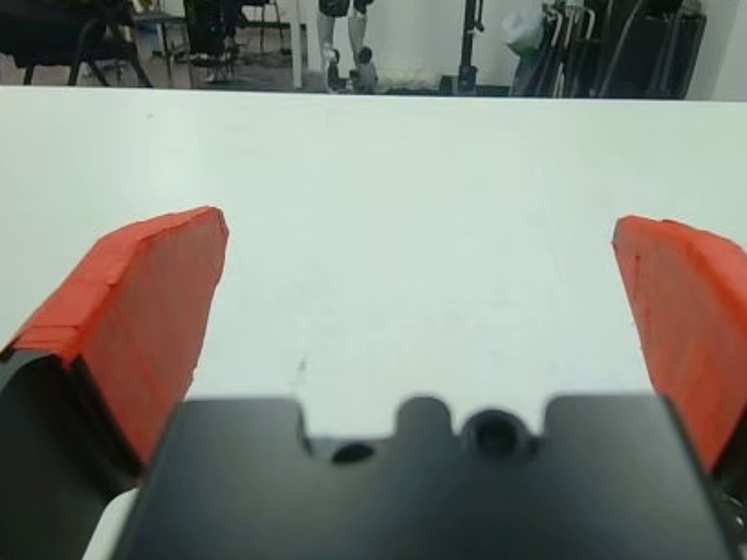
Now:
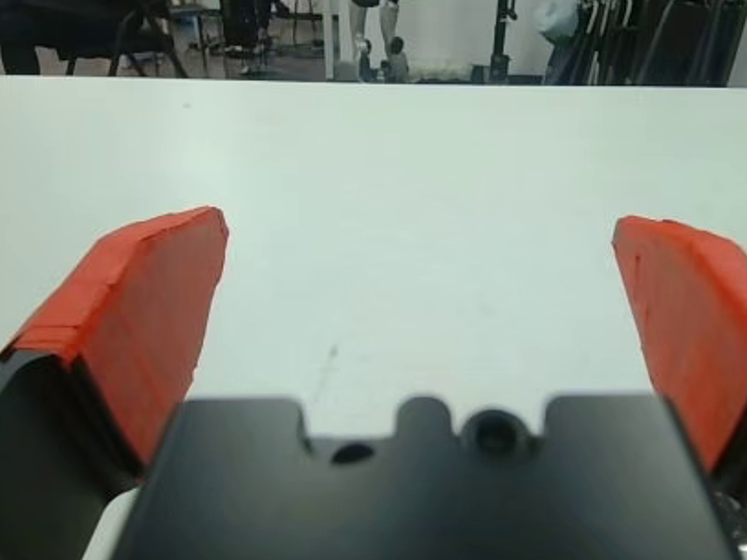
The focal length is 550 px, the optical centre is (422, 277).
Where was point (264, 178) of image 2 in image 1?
[242, 185]
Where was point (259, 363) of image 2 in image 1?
[246, 369]
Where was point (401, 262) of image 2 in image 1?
[384, 268]
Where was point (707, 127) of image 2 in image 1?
[672, 136]
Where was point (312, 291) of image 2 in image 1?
[296, 298]
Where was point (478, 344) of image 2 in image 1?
[464, 347]
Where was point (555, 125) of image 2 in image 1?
[528, 134]
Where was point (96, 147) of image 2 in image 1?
[66, 154]
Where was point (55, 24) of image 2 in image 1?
[16, 30]
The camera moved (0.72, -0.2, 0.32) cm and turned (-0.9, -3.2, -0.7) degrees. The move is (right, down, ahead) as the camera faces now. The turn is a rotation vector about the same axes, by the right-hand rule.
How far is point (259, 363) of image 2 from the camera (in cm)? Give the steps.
Same point in image 1: (246, 369)
Lens distortion: small
With the camera's turn undone = (246, 369) rotated by (0.9, 3.2, 0.7) degrees = (279, 357)
Shift in x = 279 - 259 = 20 px
Pixels from centre = 279 - 422 = -143 px
Depth = (focal length * move right - pixels from centre * move ahead) / shift = (550 * 0.72 - (-143) * 0.32) / 20 = (396 - (-45.76)) / 20 = 441.76 / 20 = 22.1 cm
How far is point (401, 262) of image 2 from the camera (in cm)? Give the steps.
Same point in image 1: (384, 268)
Lens distortion: small
With the camera's turn undone = (384, 268) rotated by (0.9, 3.2, 0.7) degrees = (415, 259)
Shift in x = 415 - 401 = 14 px
Pixels from centre = 415 - 422 = -7 px
Depth = (focal length * move right - pixels from centre * move ahead) / shift = (550 * 0.72 - (-7) * 0.32) / 14 = (396 - (-2.24)) / 14 = 398.24 / 14 = 28.4 cm
